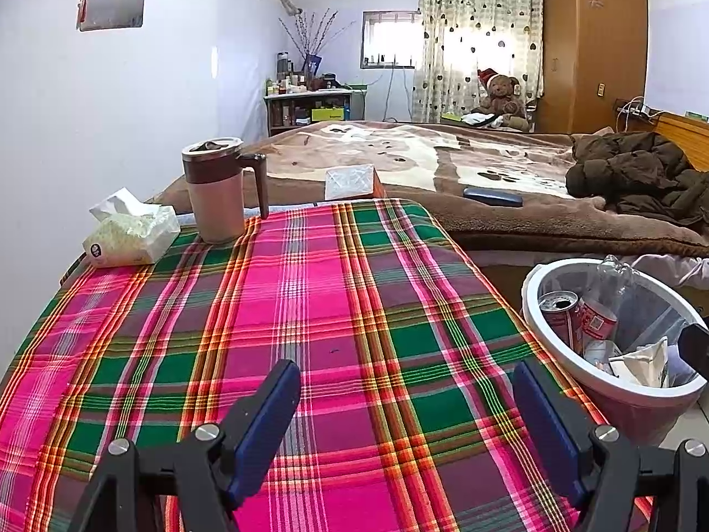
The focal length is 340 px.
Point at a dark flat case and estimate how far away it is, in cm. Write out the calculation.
Pixel: (493, 196)
Opposite edges: (462, 193), (523, 201)
Apparent size = √((523 - 462)² + (201 - 193)²) = 62 px
True size ≈ 15.0 cm
Depth = focal length × true size / apparent size = 340 × 15.0 / 62 = 82.3 cm
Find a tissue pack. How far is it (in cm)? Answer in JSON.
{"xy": [133, 236], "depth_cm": 33.3}
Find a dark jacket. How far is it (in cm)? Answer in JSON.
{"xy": [642, 176], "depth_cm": 76.6}
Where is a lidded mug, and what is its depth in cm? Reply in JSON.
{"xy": [218, 192], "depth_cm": 38.3}
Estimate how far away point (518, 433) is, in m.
0.200
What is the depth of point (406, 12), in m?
2.151
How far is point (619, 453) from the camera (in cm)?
6.1
